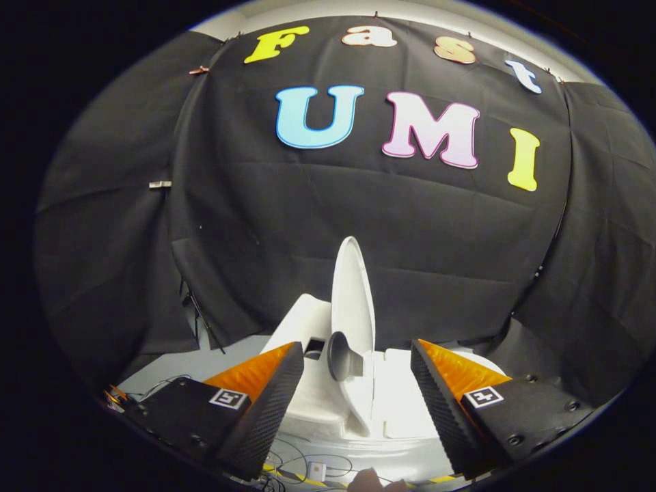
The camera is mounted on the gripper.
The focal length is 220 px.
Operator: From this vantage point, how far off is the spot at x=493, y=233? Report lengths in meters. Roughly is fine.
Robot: It's about 0.72m away.
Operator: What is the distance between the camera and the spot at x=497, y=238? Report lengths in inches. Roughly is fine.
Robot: That's 28in.
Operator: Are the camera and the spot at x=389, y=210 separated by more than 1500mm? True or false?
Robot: False.
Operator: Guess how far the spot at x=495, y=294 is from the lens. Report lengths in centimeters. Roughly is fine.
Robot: I'd say 82cm.
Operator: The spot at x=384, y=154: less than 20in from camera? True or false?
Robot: False.
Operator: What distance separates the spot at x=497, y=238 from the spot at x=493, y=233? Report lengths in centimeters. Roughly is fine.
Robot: Just about 4cm.
